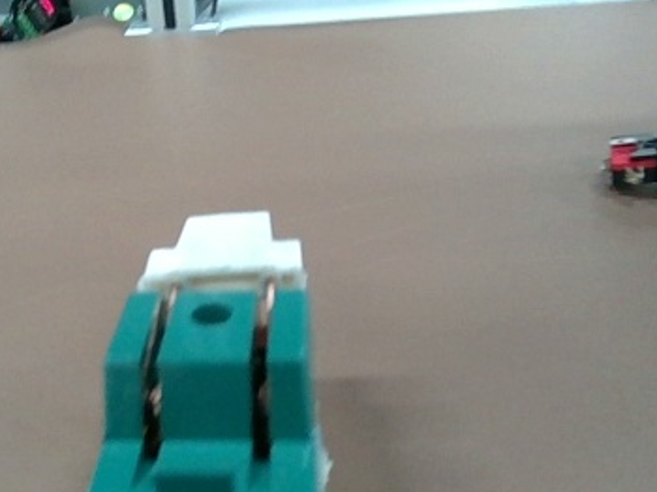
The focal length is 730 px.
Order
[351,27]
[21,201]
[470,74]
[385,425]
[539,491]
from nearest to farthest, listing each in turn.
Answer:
[539,491] → [385,425] → [21,201] → [470,74] → [351,27]

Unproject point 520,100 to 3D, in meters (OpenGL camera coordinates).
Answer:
(0.109, 0.083, -0.449)

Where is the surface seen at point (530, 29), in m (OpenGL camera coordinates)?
(0.154, 0.167, -0.611)

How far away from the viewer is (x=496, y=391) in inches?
8.25

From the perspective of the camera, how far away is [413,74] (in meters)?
0.508

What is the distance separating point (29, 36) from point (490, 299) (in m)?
0.585

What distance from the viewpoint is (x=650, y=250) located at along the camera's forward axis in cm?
28.3

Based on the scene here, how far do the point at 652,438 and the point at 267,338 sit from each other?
0.108m

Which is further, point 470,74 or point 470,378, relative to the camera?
point 470,74

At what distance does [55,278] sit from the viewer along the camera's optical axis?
0.884 feet

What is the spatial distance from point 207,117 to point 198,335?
312 mm

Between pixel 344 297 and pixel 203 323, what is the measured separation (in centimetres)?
10.6

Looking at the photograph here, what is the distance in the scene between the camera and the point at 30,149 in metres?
0.400

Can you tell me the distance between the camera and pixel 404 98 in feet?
1.514

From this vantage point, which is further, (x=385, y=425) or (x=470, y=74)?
(x=470, y=74)

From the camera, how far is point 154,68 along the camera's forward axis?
0.547 m

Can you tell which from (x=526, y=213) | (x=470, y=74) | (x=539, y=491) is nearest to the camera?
(x=539, y=491)

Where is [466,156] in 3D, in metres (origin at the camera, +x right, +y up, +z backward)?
(0.066, 0.042, -0.372)

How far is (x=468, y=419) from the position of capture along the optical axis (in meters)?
0.199

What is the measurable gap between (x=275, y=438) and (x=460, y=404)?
0.256ft

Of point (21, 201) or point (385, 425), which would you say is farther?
point (21, 201)

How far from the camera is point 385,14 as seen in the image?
72.2 centimetres

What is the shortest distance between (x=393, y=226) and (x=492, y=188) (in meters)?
0.058
